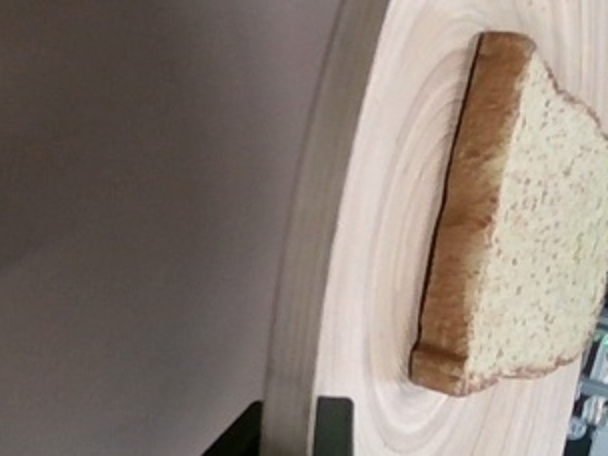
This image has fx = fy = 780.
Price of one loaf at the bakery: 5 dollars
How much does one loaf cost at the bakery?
5 dollars
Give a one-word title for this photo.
Bread
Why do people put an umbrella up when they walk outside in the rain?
They use it to keep themselves dry.
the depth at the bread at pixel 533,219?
approximately 24.2 cm
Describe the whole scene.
A piece of bread with a brown crust and a pale, speckled inside rests on a light wood-grain surface with a curved edge. To the left of that edge is a plain, dim grey area. Dark gripper tips show at the bottom, and some blurry clutter is visible at the right edge.
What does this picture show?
A thick slice of bread with a brown crust lies on a pale surface with a wood-grain pattern.
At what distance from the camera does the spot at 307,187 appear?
approximately 12.8 cm
